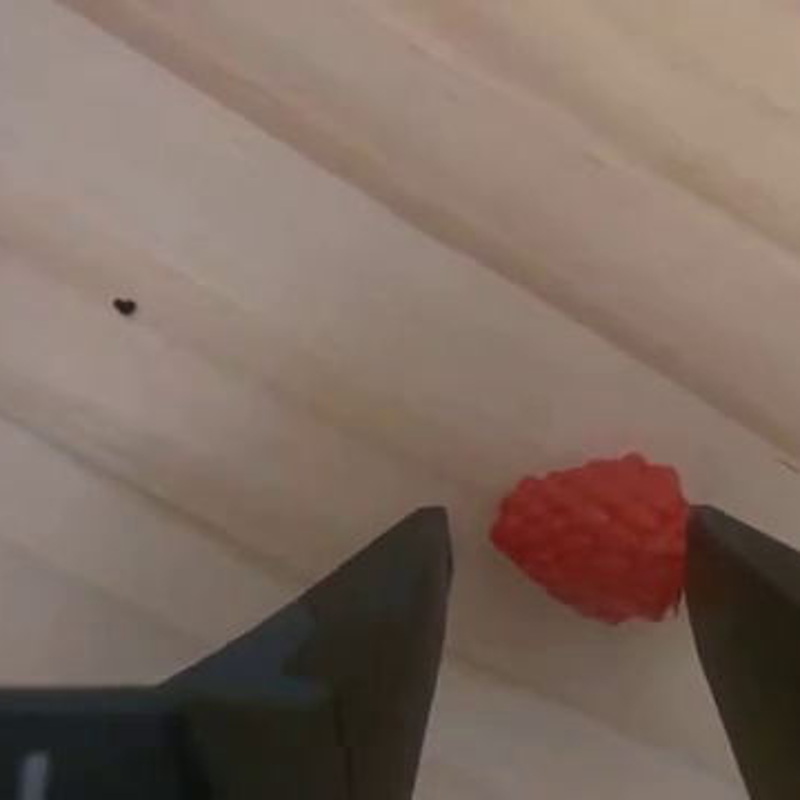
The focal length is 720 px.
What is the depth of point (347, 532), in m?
0.106
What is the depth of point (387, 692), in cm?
7.0
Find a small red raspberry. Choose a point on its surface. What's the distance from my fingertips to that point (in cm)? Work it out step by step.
Where the fingertips would meet: at (574, 528), depth ~ 10.9 cm
Small red raspberry: at (590, 536), depth ~ 9.7 cm
Forward = object depth - fingertip depth = 9.7 - 10.9 = -1.2 cm
Right of the fingertips ~ 0.1 cm
Down from the fingertips ~ -0.1 cm
Distance = sqrt(forward**2 + right**2 + down**2) = sqrt((-1.2)**2 + 0.1**2 + (-0.1)**2) = 1.2 cm
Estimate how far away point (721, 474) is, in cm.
11.1
